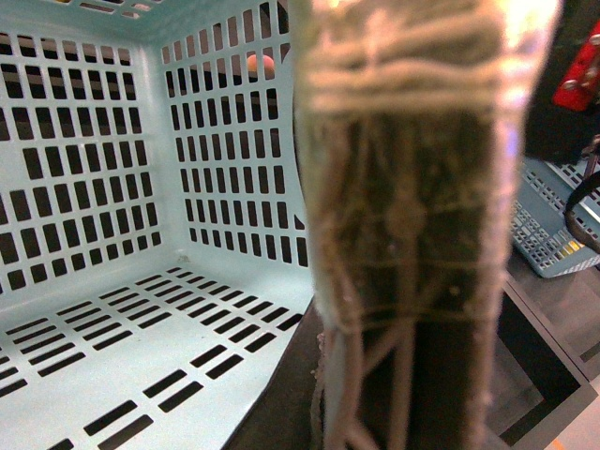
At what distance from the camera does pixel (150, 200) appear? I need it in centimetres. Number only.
33.8

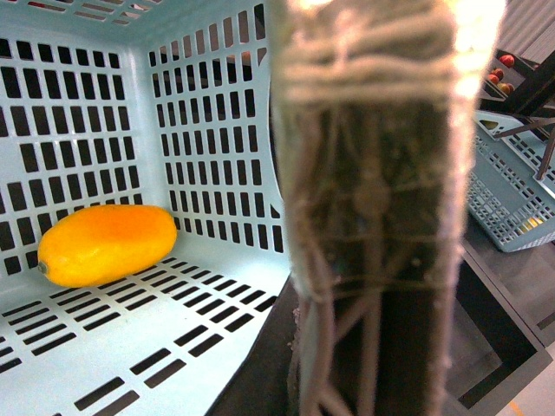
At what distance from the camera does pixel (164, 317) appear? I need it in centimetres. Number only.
24.7

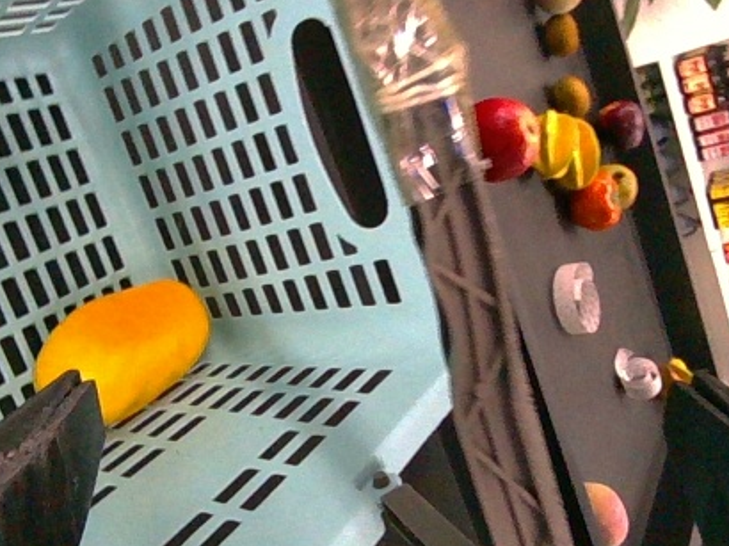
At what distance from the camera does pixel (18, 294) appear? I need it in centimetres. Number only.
36.6

